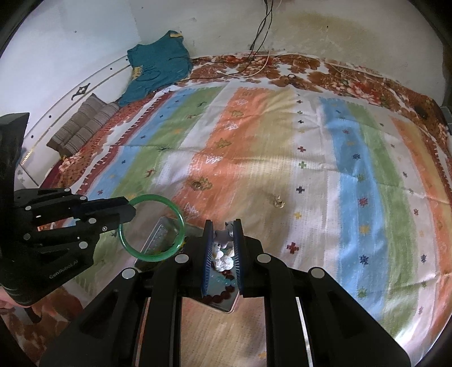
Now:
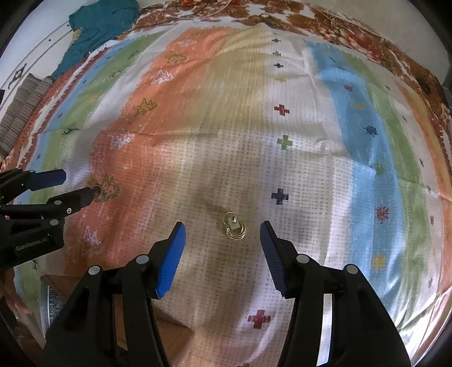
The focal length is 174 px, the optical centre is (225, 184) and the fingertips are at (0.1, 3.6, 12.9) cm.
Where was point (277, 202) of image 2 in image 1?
[299, 192]
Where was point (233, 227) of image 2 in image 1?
[278, 202]
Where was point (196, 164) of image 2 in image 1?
[258, 174]
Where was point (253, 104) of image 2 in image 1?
[286, 146]
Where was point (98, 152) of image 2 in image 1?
[196, 164]
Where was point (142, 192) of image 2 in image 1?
[228, 186]
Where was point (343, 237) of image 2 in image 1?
[336, 210]
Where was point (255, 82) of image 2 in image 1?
[287, 133]
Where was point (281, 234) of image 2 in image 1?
[301, 206]
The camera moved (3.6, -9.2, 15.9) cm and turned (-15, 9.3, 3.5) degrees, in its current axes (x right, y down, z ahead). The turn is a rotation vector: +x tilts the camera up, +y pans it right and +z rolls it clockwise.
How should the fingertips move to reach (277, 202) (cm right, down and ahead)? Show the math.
Same point in image 1: (299, 192)
Lens distortion: small
With the camera's turn undone = (299, 192) rotated by (15, -9.3, -3.5) degrees = (268, 143)
Shift in y = 143 - 202 = -59 px
Pixels from centre = 143 - 184 = -41 px
Depth = (focal length * move down - pixels from centre * move ahead) / shift = (174 * (-9.2) - (-41) * 15.9) / (-59) = (-1600.8 - (-651.9)) / (-59) = -948.9 / (-59) = 16.1 cm
Right of the camera = (x - centre x) * depth / focal length = (277 - 225) * 16.1 / 174 = 4.8 cm
Down from the camera = (y - centre y) * depth / focal length = (202 - 184) * 16.1 / 174 = 1.7 cm
From the fingertips = (right, down, depth) - fingertips = (4.8, 1.7, 16.1) - (0.1, 3.6, 12.9) = (4.7, -1.9, 3.2) cm
If I closed now, would that point be between the fingertips? no
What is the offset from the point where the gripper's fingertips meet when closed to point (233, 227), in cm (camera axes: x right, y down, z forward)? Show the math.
Same point in image 1: (278, 202)
Lens distortion: small
With the camera's turn undone = (278, 202) rotated by (15, -9.3, -3.5) degrees = (248, 154)
Shift in y = 154 - 227 = -73 px
Pixels from centre = 154 - 184 = -30 px
Depth = (focal length * move down - pixels from centre * move ahead) / shift = (174 * (-9.2) - (-30) * 15.9) / (-73) = (-1600.8 - (-477)) / (-73) = -1123.8 / (-73) = 15.4 cm
Right of the camera = (x - centre x) * depth / focal length = (233 - 225) * 15.4 / 174 = 0.7 cm
Down from the camera = (y - centre y) * depth / focal length = (227 - 184) * 15.4 / 174 = 3.8 cm
From the fingertips = (right, down, depth) - fingertips = (0.7, 3.8, 15.4) - (0.1, 3.6, 12.9) = (0.6, 0.2, 2.5) cm
If I closed now, would that point be between the fingertips? no
